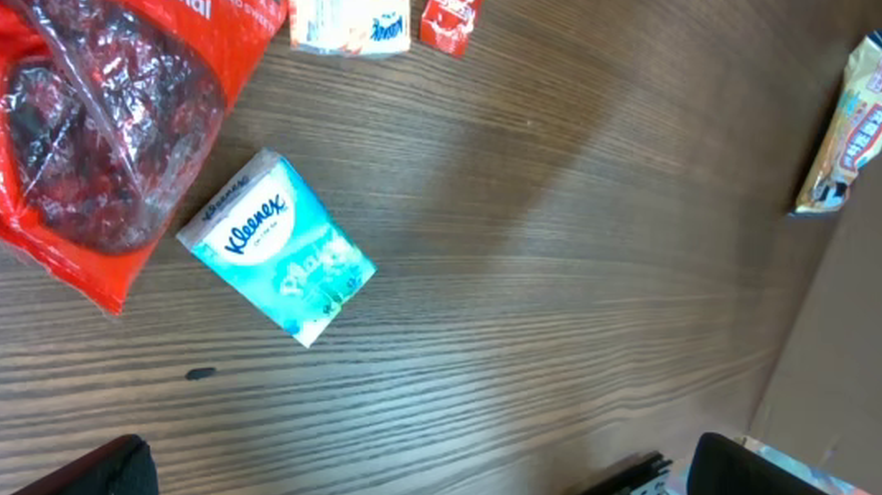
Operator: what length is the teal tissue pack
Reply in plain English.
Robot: Somewhere around 7.2cm.
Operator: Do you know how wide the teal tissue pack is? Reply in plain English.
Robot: Maybe 4.9cm.
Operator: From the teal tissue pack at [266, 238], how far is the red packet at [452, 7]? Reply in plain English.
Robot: That's roughly 14.6cm.
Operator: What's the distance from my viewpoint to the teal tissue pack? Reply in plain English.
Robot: Looks like 21.1cm.
